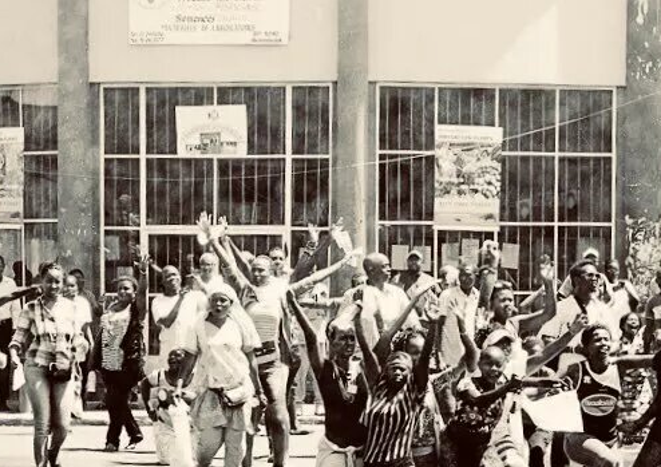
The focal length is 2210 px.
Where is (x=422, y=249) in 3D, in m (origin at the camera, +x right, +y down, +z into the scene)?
(1.08, 0.19, 26.13)

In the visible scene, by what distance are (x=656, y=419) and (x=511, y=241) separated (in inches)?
463

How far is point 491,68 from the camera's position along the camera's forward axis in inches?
1030

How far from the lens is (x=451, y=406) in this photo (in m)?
15.1

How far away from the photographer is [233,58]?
2610 cm

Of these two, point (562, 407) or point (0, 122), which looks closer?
point (562, 407)

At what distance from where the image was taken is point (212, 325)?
17111 mm

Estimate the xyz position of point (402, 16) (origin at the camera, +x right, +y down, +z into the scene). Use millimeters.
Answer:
(846, -2562, 26137)

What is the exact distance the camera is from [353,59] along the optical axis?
26.0 meters

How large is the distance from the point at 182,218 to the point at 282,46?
7.75 feet

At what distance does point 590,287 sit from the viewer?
1785cm

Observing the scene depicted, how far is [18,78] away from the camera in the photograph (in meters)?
27.1

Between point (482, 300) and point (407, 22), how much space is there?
177 inches

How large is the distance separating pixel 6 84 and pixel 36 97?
19.5 inches

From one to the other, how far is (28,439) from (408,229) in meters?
6.07

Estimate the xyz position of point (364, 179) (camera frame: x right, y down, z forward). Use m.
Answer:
(0.40, -0.63, 25.95)

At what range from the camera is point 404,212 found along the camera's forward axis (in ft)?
85.8

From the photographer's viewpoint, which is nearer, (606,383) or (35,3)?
(606,383)

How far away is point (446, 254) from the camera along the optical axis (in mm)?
26174

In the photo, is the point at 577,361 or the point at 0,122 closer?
the point at 577,361

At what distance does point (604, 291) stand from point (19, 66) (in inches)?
406
